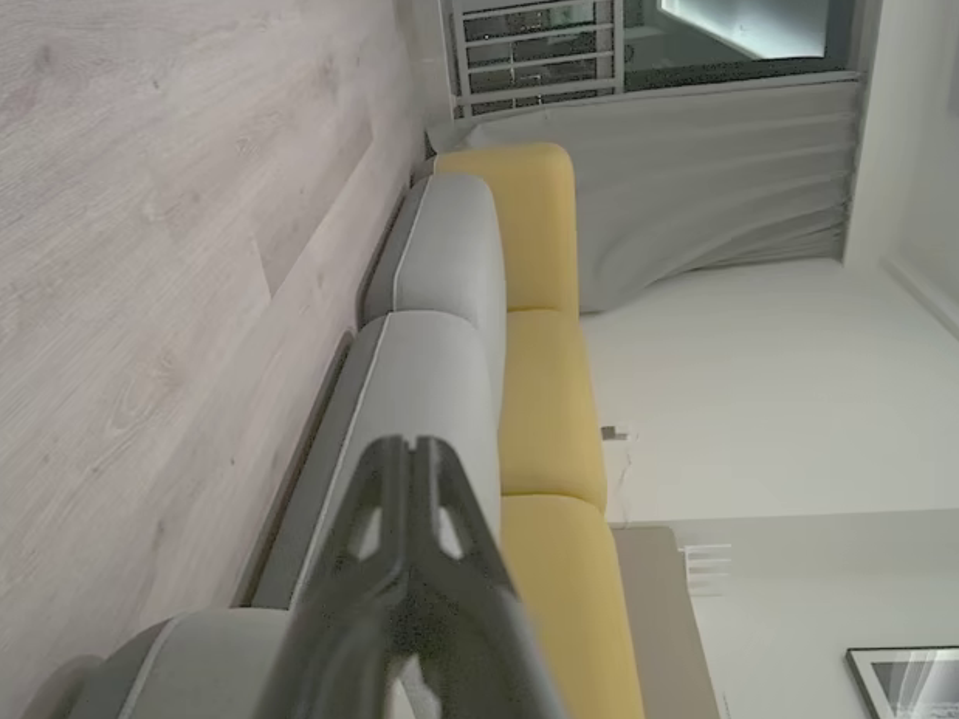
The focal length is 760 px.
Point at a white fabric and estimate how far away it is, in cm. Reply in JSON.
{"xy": [713, 169], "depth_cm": 383.9}
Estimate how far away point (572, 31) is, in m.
3.873
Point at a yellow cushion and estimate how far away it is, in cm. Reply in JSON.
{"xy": [527, 169], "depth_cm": 305.3}
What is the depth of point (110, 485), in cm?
88.1
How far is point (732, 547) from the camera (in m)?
2.555
